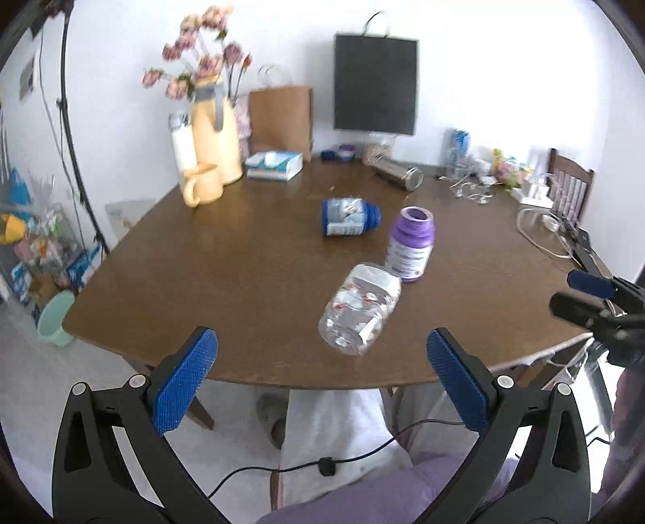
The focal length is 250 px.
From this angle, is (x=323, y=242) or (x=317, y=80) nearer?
(x=323, y=242)

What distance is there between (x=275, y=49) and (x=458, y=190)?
0.748m

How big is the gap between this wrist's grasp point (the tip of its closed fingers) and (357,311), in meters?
0.115

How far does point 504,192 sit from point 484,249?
499mm

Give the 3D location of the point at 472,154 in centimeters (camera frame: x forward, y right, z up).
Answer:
(79.4, 60.0, 40.9)

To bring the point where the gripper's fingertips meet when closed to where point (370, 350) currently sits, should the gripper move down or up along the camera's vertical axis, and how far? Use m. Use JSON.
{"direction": "down", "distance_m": 0.071}

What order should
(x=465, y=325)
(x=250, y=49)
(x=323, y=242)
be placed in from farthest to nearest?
(x=250, y=49) → (x=323, y=242) → (x=465, y=325)

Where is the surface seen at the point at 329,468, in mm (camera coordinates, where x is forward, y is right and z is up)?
(236, 10, -274)

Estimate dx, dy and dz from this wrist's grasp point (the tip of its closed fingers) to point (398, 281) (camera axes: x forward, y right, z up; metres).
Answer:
(0.141, 0.087, 0.008)

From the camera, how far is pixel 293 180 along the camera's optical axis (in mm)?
654

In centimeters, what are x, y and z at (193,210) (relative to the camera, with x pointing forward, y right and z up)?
(52.5, -30.0, 11.1)

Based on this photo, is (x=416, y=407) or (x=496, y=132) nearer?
(x=416, y=407)

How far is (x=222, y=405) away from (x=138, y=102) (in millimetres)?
1331

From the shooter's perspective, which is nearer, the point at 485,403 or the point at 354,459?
the point at 485,403

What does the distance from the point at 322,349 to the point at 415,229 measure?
18.7cm

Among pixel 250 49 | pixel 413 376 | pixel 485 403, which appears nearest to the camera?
pixel 485 403

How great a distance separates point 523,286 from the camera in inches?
13.26

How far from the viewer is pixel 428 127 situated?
75.6 centimetres

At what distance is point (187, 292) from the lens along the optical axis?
0.327 m

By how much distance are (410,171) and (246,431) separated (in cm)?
108.4

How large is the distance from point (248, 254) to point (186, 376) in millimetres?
336

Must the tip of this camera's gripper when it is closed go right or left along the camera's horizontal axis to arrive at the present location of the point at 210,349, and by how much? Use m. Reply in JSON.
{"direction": "left", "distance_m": 0.049}

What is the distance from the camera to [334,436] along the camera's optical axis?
28.6cm

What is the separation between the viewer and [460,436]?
9.68 inches

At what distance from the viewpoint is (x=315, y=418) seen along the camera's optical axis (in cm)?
31.3

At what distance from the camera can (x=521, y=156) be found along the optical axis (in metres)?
0.754

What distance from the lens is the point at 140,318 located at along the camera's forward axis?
0.918 ft
